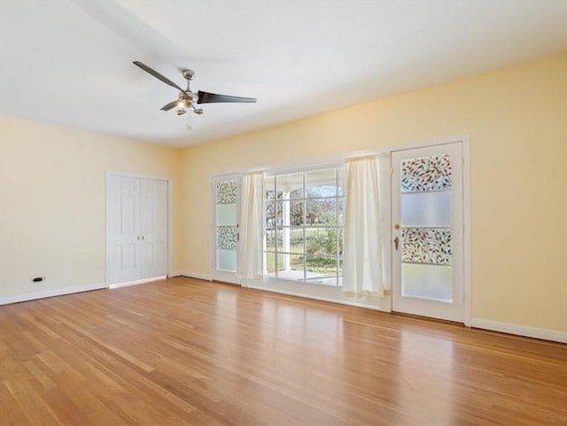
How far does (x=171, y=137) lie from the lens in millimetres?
5989

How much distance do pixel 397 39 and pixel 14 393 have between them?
4030 millimetres

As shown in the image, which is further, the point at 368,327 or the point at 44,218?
the point at 44,218

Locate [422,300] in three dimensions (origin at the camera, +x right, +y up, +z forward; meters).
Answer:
(1.70, -1.07, 3.77)

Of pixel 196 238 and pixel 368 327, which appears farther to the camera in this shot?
pixel 196 238

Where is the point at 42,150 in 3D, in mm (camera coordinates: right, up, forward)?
(-3836, 1000, 5041)

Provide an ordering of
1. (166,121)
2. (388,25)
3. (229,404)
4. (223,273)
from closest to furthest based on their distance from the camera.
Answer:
(229,404) → (388,25) → (166,121) → (223,273)

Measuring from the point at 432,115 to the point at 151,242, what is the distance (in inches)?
221

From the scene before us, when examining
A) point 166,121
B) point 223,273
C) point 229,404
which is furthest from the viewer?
point 223,273

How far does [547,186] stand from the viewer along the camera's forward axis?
301 cm

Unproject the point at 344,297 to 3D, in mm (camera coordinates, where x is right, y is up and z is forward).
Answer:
(871, -1209, 4424)

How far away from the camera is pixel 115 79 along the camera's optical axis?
349 cm

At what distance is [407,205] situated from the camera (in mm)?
3897

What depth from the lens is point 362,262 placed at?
163 inches

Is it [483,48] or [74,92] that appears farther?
[74,92]

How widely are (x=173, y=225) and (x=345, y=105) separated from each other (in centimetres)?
450

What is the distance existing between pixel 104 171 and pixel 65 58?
304cm

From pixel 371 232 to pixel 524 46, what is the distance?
245 centimetres

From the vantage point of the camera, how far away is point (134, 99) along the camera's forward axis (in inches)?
160

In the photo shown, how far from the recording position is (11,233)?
15.5ft

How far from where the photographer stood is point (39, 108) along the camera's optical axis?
4398mm

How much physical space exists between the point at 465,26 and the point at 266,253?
4104mm

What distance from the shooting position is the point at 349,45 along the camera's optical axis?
282 centimetres
